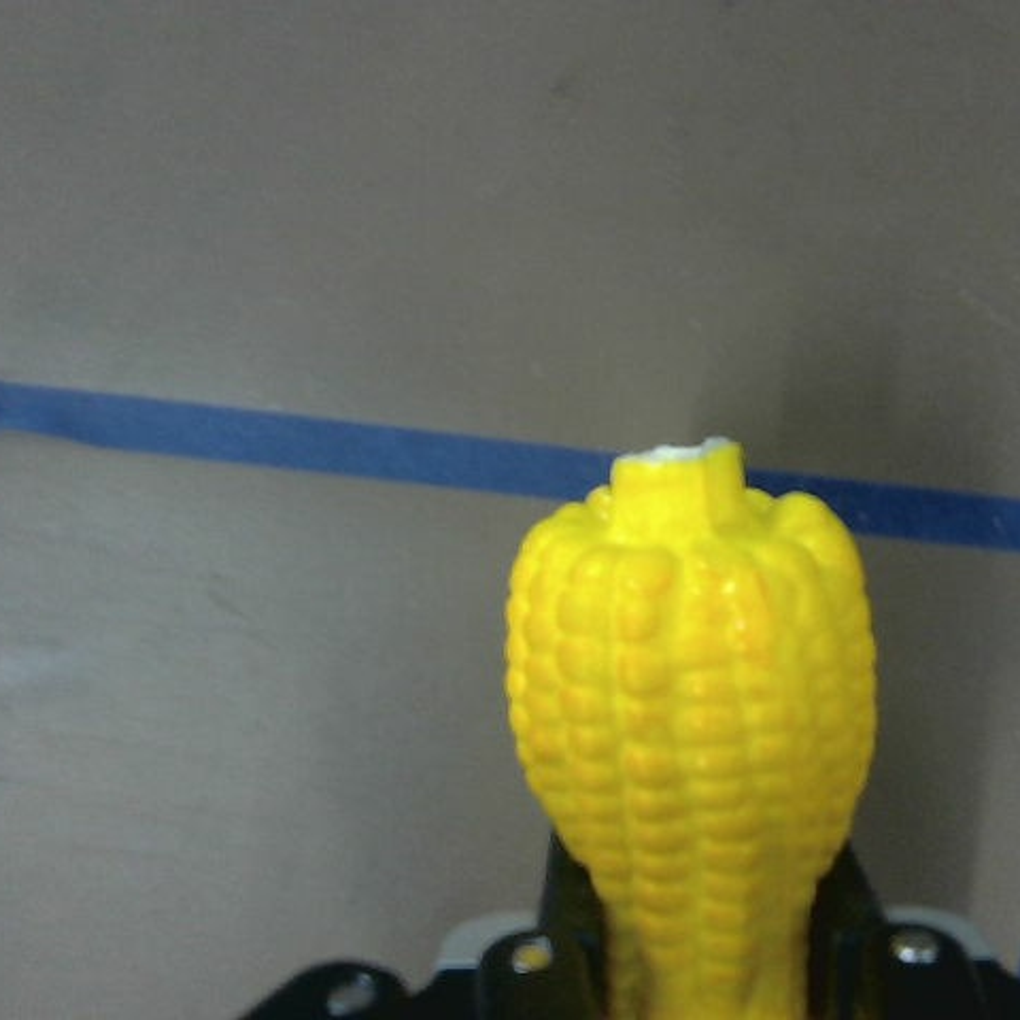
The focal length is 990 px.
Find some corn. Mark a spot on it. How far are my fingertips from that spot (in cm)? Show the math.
Where the fingertips would meet: pixel (694, 868), depth ≈ 16.0 cm
Corn: pixel (693, 653), depth ≈ 11.1 cm
Forward = object depth - fingertip depth = 11.1 - 16.0 = -4.9 cm
Right of the fingertips ≈ -0.4 cm
Down from the fingertips ≈ -4.2 cm
Distance = sqrt(forward^2 + right^2 + down^2) = sqrt((-4.9)^2 + (-0.4)^2 + (-4.2)^2) = 6.5 cm
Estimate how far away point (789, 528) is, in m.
0.123
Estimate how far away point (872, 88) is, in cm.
16.8
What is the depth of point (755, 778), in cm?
11.5
